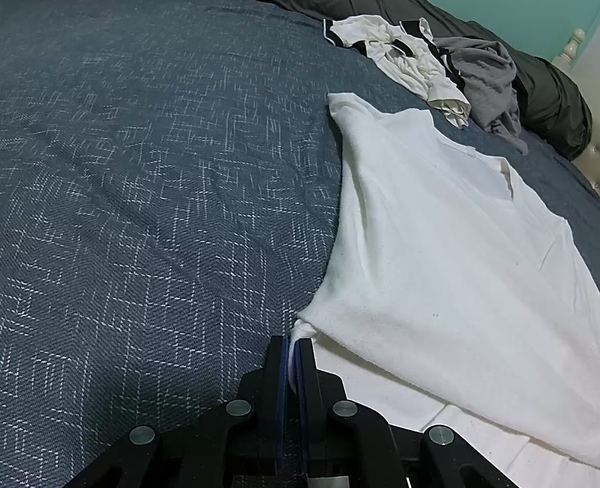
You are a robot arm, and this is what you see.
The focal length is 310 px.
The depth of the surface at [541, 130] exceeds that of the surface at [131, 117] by 0.595 meters.
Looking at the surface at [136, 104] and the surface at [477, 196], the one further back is the surface at [477, 196].
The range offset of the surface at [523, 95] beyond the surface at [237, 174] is 0.468 meters.
